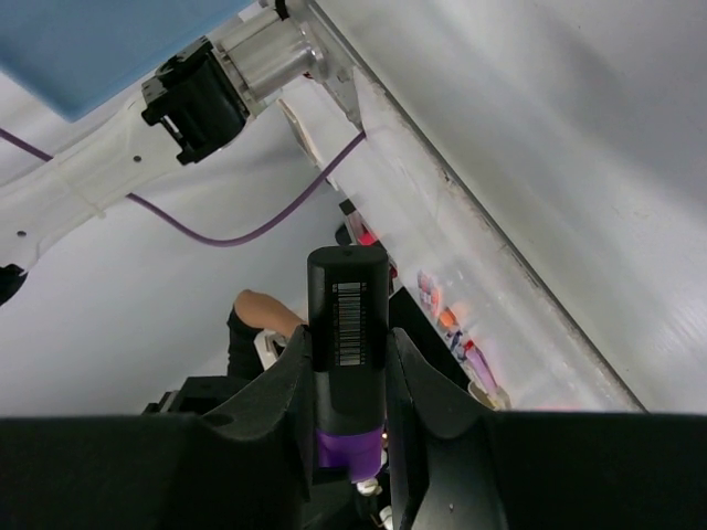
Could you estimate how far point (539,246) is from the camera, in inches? Maybe 10.4 inches.
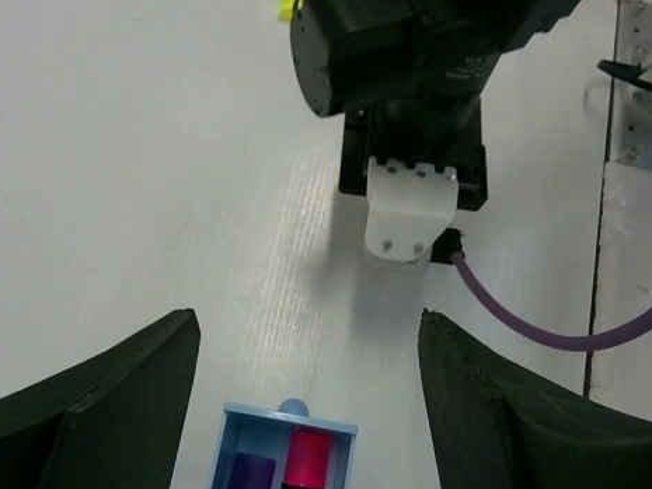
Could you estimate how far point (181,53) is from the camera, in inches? Maybe 21.5 inches.
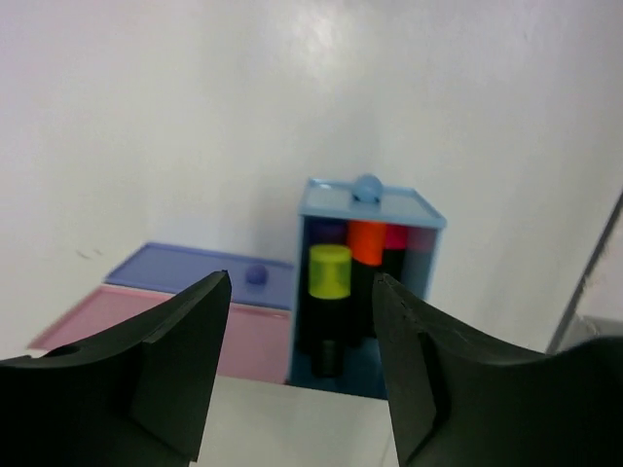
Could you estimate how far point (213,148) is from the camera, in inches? Maybe 12.9 inches.
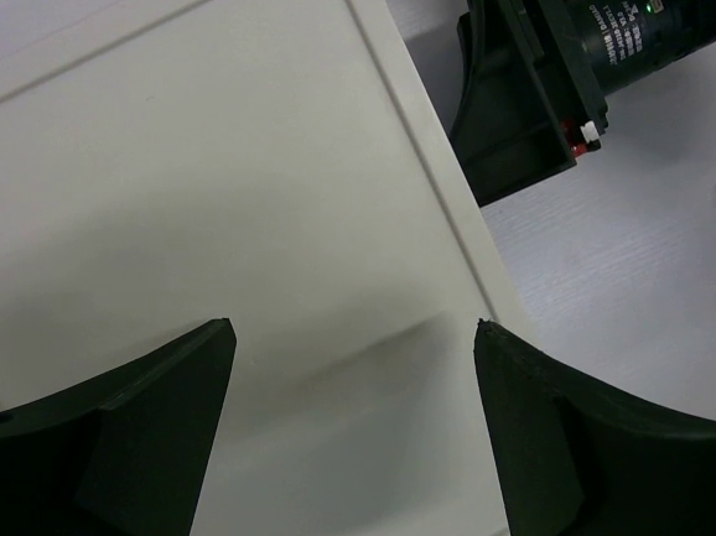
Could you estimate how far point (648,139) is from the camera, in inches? Maybe 12.9 inches.
